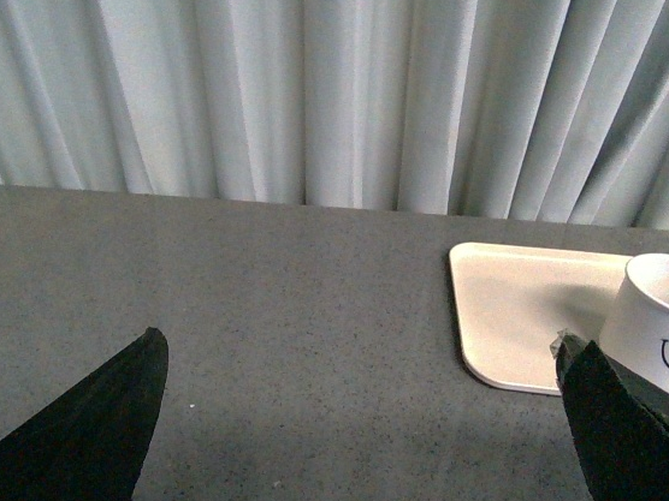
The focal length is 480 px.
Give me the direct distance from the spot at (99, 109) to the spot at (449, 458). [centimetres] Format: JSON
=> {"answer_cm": 61.1}
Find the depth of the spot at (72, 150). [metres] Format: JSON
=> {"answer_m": 0.682}
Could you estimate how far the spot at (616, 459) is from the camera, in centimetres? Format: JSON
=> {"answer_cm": 8.3}
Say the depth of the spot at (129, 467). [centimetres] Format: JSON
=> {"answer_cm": 8.4}
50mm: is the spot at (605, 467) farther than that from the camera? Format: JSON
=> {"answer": true}
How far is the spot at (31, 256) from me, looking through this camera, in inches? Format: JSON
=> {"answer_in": 22.0}
